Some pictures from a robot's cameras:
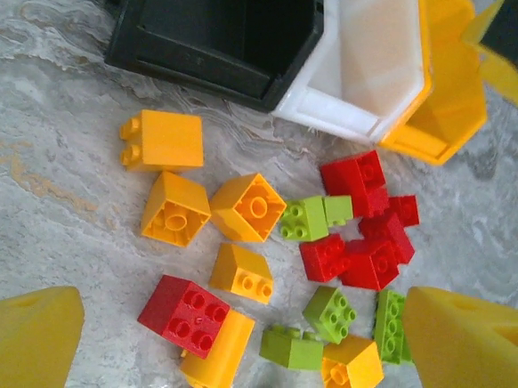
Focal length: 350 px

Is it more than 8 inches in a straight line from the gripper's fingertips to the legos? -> Nope.
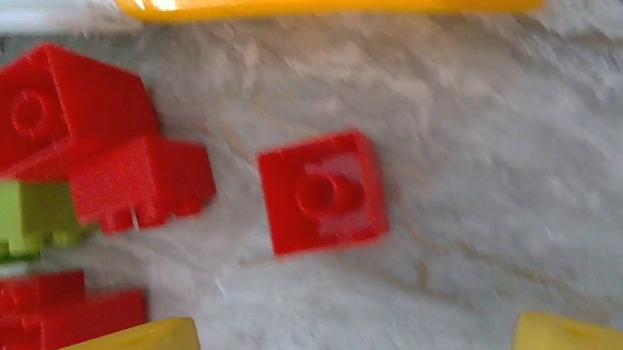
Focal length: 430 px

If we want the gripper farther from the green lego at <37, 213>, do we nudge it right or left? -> right
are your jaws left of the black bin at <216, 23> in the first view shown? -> Nope.
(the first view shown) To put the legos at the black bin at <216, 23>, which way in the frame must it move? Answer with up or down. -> up
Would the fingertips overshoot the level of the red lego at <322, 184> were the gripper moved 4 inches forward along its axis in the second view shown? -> Yep.
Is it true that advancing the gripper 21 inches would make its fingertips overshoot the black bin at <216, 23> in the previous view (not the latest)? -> Yep.
